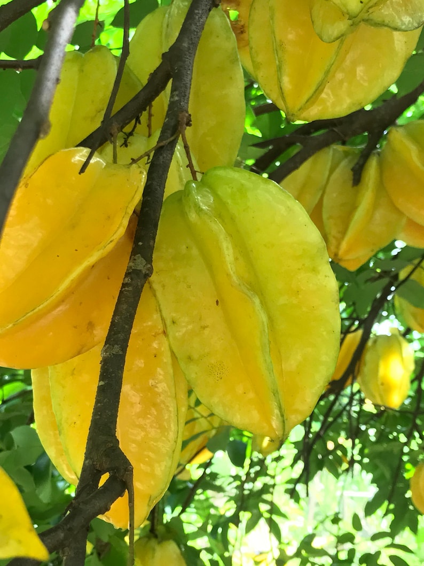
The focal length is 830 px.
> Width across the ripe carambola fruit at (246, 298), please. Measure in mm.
69 mm
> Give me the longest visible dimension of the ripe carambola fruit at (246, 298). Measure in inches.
4.3 in
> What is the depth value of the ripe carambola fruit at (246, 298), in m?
0.318 m
